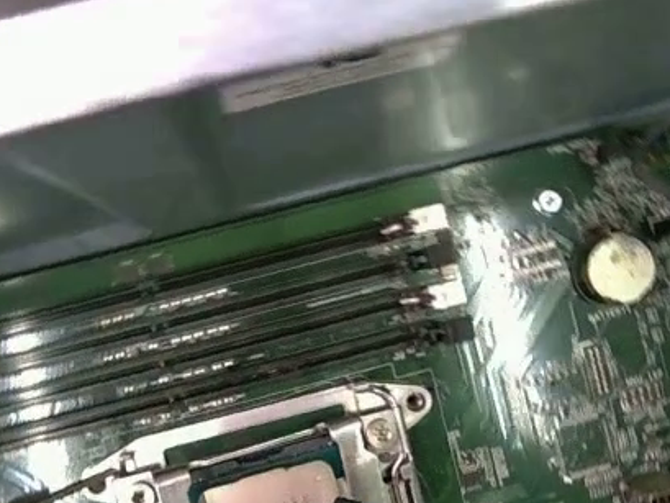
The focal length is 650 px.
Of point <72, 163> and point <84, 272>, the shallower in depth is point <72, 163>.
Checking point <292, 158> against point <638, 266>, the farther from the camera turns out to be point <638, 266>.
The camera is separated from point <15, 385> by 175 millimetres.
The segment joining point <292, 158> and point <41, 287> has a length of 94 millimetres.
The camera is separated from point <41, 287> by 178 millimetres.
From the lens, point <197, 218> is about 173 millimetres away.
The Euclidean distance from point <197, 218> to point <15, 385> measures 71 millimetres.
